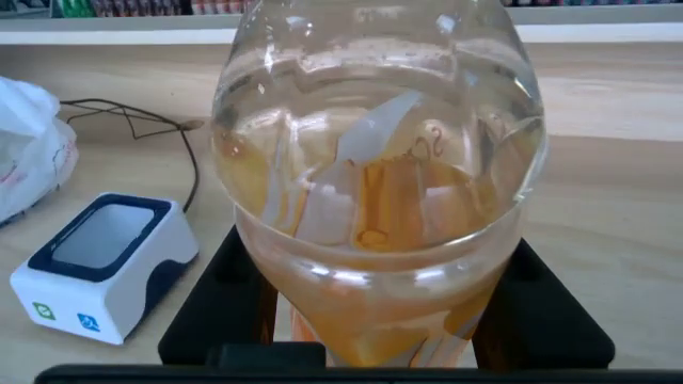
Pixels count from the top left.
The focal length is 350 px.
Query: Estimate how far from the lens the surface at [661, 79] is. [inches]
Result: Depth: 17.2 in.
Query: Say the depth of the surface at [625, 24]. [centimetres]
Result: It's roughly 35.8 cm from the lens.
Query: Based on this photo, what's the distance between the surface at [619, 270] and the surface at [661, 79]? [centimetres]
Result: About 28.9 cm apart.
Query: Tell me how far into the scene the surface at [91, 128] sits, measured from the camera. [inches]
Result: 26.5 in or so.
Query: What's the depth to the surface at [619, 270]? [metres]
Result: The depth is 0.312 m.
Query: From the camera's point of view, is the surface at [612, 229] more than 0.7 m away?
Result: nope
